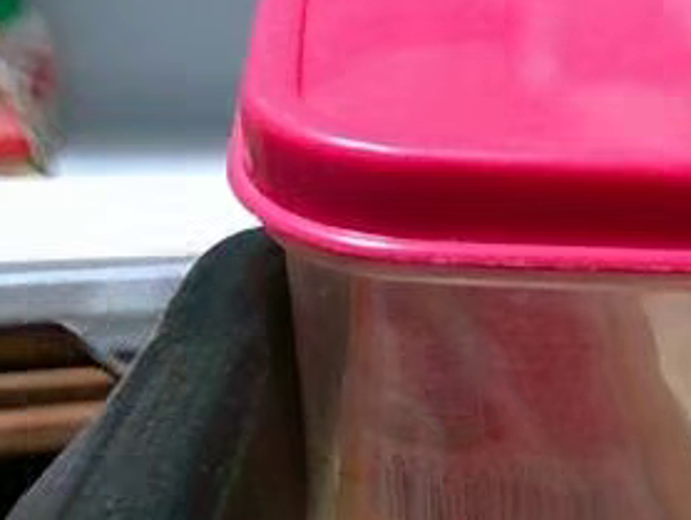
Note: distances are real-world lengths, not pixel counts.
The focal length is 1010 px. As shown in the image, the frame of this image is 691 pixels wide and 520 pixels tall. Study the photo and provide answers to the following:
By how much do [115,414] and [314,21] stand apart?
0.039 m

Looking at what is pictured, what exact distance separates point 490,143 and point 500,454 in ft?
0.109

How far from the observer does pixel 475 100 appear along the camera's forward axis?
7.4 cm

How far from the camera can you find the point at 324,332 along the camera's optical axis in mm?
79

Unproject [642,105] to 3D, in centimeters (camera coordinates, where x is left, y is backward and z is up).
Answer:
(-2.3, -7.5, 1.2)

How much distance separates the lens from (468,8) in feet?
0.321

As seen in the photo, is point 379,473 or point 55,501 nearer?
point 55,501

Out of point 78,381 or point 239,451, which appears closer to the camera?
point 239,451

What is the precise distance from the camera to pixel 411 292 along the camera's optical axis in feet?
0.243

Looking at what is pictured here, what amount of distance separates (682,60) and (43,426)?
0.411m

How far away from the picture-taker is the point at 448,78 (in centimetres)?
7.8

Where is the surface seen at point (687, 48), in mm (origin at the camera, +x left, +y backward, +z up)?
(-32, -90, 20)

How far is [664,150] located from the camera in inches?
2.62

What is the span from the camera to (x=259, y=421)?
0.075 meters

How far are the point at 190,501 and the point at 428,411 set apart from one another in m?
0.026

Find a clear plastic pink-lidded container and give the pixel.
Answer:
(617, 267)

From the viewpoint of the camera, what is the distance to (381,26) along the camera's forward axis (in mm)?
90

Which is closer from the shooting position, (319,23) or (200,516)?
(200,516)
